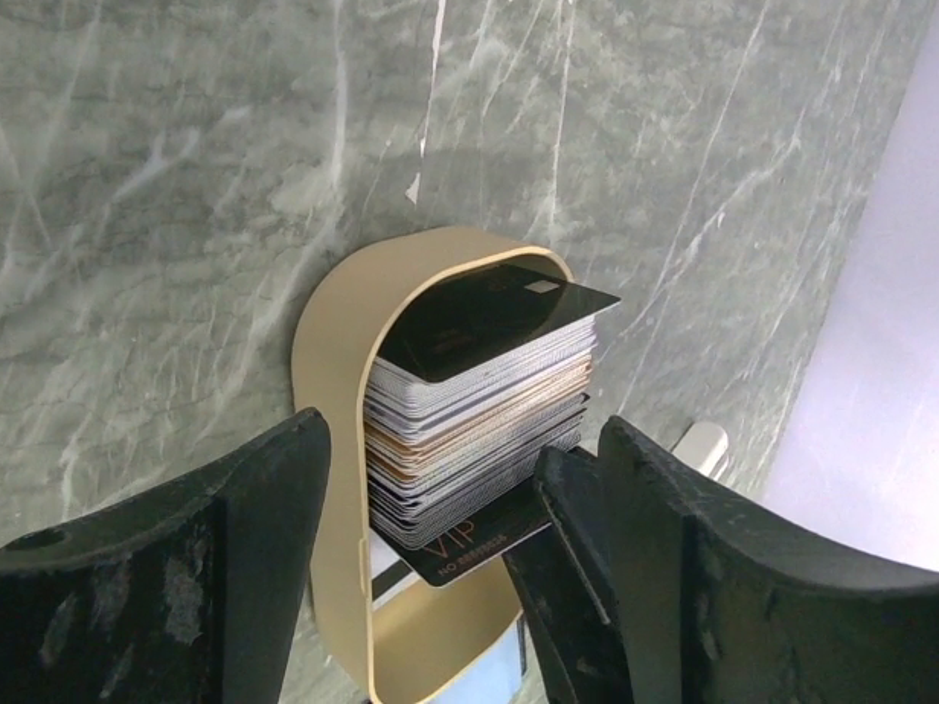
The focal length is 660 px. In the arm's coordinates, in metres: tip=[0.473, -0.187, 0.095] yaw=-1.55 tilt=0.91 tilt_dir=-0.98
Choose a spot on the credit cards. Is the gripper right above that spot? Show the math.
Credit cards: pixel (485, 415)
Spot straight below the gripper: (346, 357)
Offset right in the image ≈ 0.031 m
Offset up in the image ≈ -0.022 m
Image right, in the arm's axes = (cos(yaw), sin(yaw)) = (cos(-1.55), sin(-1.55)) = (0.021, -1.000)
Image up, in the arm's axes = (-sin(yaw), cos(yaw)) = (1.000, 0.021)
Move = offset right × image right + offset up × image up = 0.031 × (0.021, -1.000) + (-0.022) × (1.000, 0.021) = (-0.021, -0.031) m
Goal = tip + move = (0.473, -0.187) + (-0.021, -0.031) = (0.452, -0.218) m
Length of the move = √((-0.021)² + (-0.031)²) = 0.037 m
Lined up (within 0.02 m)? 0.037 ≥ 0.02, so no
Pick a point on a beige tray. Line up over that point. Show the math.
Beige tray: pixel (325, 354)
Spot straight below the gripper: (346, 357)
Offset right in the image ≈ 0.005 m (as if seen from straight overhead; perspective puts the point's pixel left of the landing spot)
Offset up in the image ≈ -0.007 m
Image right, in the arm's axes = (cos(yaw), sin(yaw)) = (cos(-1.55), sin(-1.55)) = (0.021, -1.000)
Image up, in the arm's axes = (-sin(yaw), cos(yaw)) = (1.000, 0.021)
Move = offset right × image right + offset up × image up = 0.005 × (0.021, -1.000) + (-0.007) × (1.000, 0.021) = (-0.007, -0.005) m
Goal = tip + move = (0.473, -0.187) + (-0.007, -0.005) = (0.466, -0.192) m
Length of the move = √((-0.007)² + (-0.005)²) = 0.009 m
Already lined up (within 0.02 m)? 0.009 < 0.02, so yes
